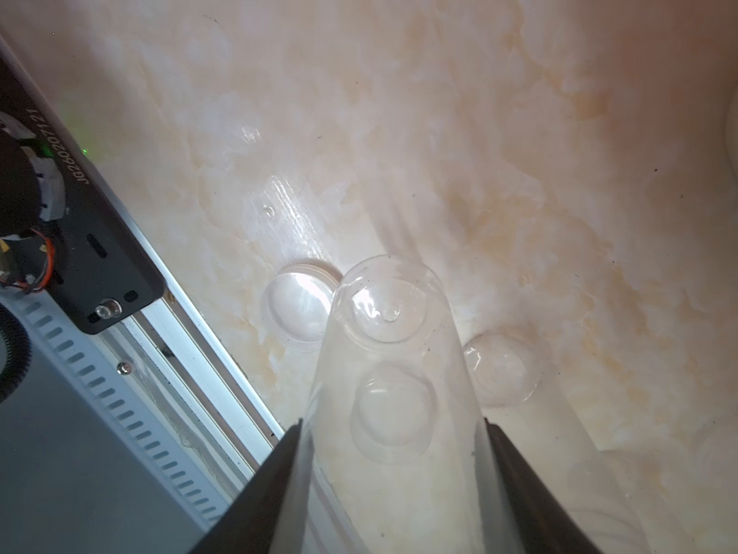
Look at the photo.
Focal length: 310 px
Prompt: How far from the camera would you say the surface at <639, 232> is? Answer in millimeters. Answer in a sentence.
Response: From the look of it, the surface at <639, 232> is 175 millimeters from the camera.

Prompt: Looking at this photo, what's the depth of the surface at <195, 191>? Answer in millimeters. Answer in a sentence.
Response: The surface at <195, 191> appears at a camera distance of 200 millimeters.

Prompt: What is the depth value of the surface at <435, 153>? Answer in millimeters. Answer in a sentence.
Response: The surface at <435, 153> appears at a camera distance of 175 millimeters.

